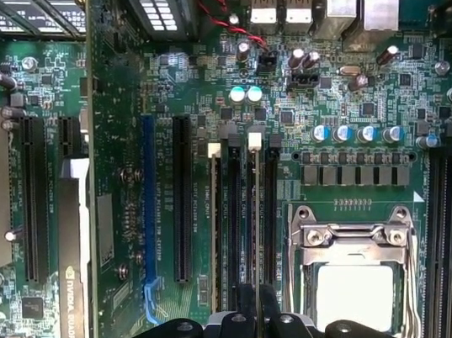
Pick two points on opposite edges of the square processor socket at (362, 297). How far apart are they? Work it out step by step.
Actual size ~ 4.4 cm
Endpoints: (316, 297), (393, 298)
Size in pixels = sqrt((393 - 316)**2 + (298 - 297)**2) = 77 px
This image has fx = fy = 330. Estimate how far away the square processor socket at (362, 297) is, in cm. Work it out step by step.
Depth = focal length * actual size / size in pixels = 330 * 4.4 / 77 = 18.9 cm
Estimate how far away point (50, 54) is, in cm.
18.1
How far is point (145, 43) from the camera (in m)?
0.179
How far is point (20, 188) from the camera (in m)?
0.183
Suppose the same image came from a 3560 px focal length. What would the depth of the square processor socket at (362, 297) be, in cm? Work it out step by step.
Depth = focal length * actual size / size in pixels = 3560 * 4.4 / 77 = 203.4 cm
